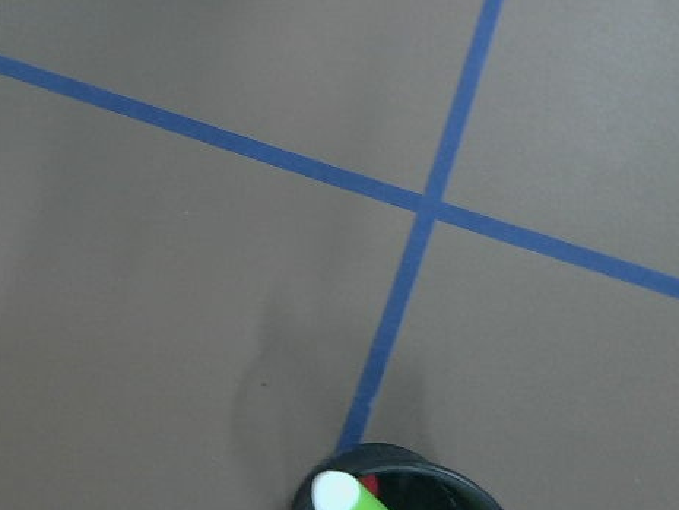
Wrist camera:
Looking through the camera, point 465,247 is about 35.2 centimetres away.
The estimated depth of point 219,393 from the camera is 33.6 centimetres.
The distance from the camera to point 2,209 is 34.8 centimetres.
The distance from the camera to point 614,385 is 34.3 centimetres.
In this image, the depth of point 434,363 is roughly 34.2 centimetres.
In the real scene, point 219,393 and point 465,247 are separated by 14.4 centimetres, point to point.
In camera coordinates, point 523,414 has a depth of 34.0 centimetres.
